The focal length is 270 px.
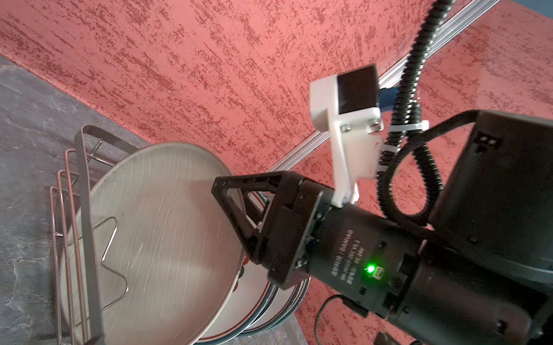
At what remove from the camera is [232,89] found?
66.2 centimetres

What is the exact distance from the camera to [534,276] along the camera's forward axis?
0.400ft

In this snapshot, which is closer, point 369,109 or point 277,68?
point 369,109

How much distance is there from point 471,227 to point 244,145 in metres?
0.72

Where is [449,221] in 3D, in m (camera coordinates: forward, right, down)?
(0.140, 0.081, 0.023)

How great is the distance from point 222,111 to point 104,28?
304 millimetres

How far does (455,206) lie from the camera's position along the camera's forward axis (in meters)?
0.14

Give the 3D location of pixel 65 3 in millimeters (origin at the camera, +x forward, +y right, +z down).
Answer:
(396, -329, -246)

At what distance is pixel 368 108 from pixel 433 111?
779mm

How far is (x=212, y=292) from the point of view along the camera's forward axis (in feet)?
0.69

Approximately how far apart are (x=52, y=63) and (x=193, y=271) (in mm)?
463

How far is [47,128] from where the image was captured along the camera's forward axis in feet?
1.19

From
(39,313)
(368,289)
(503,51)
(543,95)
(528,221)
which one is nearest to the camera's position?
(528,221)

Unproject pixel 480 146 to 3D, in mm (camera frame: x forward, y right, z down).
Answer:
(133, 88, -10)

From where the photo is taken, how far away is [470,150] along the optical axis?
0.14m

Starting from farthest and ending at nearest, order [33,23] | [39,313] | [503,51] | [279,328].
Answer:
1. [503,51]
2. [279,328]
3. [33,23]
4. [39,313]

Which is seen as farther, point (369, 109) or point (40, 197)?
point (40, 197)

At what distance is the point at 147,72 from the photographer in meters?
0.53

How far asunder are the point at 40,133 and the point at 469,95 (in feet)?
3.25

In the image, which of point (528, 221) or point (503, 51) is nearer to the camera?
point (528, 221)

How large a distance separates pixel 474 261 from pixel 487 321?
0.092 ft

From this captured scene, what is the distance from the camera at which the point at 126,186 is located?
280 mm

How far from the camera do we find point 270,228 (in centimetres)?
18.0
